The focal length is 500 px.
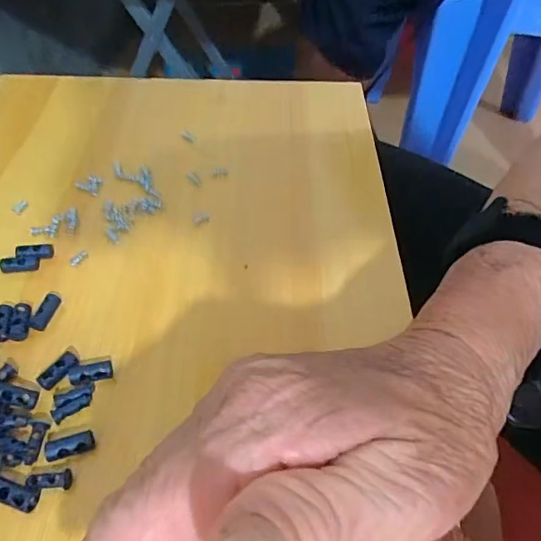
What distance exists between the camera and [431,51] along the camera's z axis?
2.584 ft

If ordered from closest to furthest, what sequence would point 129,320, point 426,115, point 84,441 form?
point 84,441 < point 129,320 < point 426,115

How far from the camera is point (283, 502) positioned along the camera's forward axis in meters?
0.103

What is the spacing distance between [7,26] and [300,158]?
2.367 ft

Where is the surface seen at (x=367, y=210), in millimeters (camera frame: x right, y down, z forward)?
(59, -37, 304)

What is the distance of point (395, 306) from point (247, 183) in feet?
0.413

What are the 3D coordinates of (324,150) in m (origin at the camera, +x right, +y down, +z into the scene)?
(0.037, -0.083, 0.344)

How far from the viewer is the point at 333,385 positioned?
5.01 inches

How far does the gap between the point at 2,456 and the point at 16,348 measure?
0.056 meters

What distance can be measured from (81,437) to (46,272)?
4.19 inches

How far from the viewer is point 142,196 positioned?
30.9 cm

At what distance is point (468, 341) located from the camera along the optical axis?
16.6cm

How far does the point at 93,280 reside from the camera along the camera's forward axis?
0.265 meters

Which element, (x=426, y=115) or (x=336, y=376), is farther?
(x=426, y=115)

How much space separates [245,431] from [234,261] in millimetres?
163

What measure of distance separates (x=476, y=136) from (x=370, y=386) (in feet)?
4.007

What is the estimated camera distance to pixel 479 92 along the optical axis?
0.797m

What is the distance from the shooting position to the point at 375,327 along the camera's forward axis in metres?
0.246

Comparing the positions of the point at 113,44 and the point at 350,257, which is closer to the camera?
the point at 350,257

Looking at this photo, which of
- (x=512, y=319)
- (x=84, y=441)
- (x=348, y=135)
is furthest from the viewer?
(x=348, y=135)

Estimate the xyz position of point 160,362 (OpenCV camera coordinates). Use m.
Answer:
(-0.051, 0.043, 0.232)

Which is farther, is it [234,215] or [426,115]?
[426,115]

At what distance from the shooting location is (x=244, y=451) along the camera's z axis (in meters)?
0.115
